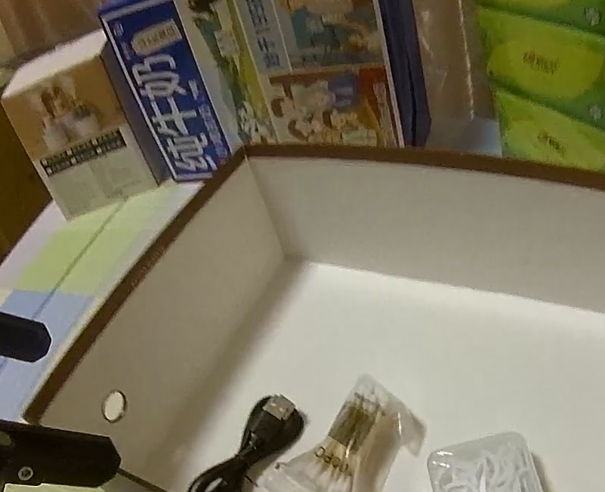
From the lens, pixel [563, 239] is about 32.8 centimeters away.
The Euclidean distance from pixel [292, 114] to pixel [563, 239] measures 28.8 centimeters.
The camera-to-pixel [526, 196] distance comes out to 32.2 centimeters.
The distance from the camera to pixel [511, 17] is 39.5 centimeters.
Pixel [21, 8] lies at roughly 168.5 centimeters from the camera.
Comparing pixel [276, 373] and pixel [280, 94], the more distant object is pixel [280, 94].
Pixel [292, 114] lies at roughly 52.8 centimeters from the camera.
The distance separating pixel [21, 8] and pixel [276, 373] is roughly 187.7 centimeters.
